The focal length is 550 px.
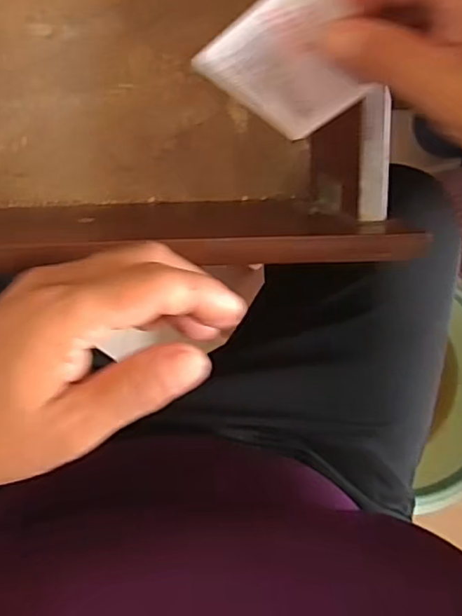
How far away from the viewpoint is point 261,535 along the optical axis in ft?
0.994

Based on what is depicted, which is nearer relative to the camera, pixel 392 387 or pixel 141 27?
pixel 141 27

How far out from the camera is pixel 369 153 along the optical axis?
304 millimetres

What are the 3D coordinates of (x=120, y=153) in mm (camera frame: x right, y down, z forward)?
(-76, -107, 367)

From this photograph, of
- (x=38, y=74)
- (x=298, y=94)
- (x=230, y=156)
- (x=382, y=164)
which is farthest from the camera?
(x=230, y=156)

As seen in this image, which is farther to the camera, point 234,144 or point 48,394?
point 234,144

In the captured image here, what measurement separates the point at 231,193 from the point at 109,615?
0.256 metres

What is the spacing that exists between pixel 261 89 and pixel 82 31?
17.7cm

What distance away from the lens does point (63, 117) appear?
0.350 metres

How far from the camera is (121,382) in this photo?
20.1 cm

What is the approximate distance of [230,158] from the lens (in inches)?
14.95

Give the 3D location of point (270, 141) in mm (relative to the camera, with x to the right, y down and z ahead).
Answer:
(28, -116, 378)

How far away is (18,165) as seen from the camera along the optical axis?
13.96 inches

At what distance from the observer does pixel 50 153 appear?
35.7cm

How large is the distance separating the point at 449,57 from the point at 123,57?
0.733ft

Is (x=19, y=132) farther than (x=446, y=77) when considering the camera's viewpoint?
Yes

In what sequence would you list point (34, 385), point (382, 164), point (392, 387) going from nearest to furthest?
point (34, 385)
point (382, 164)
point (392, 387)

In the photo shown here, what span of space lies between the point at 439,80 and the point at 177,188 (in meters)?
0.215

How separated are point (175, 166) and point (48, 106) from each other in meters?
0.097

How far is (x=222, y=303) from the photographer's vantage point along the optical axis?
21.7 cm

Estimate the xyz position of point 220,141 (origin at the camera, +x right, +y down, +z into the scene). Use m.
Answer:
(-0.007, -0.116, 0.375)

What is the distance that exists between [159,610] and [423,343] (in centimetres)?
30.6

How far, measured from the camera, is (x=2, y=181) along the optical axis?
35.7cm
